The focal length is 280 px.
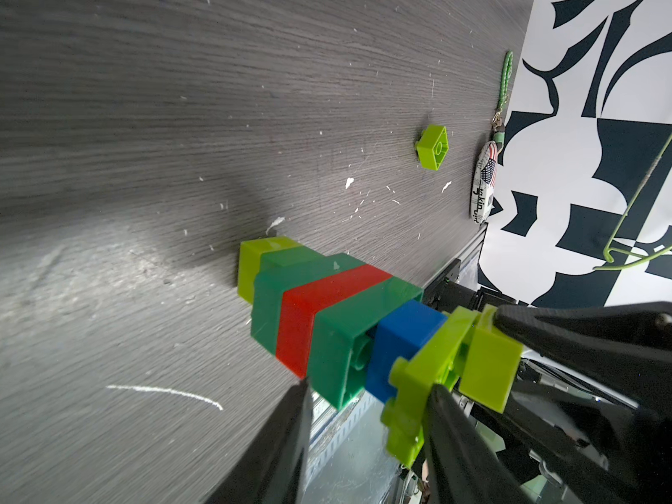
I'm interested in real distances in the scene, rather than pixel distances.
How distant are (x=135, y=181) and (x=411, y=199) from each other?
268 millimetres

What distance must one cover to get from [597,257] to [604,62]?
1.210 feet

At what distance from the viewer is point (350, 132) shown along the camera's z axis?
8.31 inches

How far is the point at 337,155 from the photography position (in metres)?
0.209

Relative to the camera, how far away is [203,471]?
0.207 m

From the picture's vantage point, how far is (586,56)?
49.0 centimetres

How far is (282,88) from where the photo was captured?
0.159 m

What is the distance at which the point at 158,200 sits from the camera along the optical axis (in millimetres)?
132

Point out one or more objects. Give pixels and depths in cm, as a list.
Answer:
- green building block (326, 314): 11.3 cm

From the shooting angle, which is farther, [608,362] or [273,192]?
[273,192]

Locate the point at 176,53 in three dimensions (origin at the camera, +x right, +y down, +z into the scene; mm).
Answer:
(-65, -76, 120)

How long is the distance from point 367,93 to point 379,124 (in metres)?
0.029

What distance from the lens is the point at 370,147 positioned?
23.6cm

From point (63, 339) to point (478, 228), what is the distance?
70.5 cm

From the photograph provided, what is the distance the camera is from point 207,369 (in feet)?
0.599

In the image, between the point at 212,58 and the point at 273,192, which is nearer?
the point at 212,58

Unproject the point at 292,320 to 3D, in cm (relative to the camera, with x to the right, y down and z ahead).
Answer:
(-1.8, 2.7, 12.3)

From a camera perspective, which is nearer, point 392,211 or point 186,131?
point 186,131
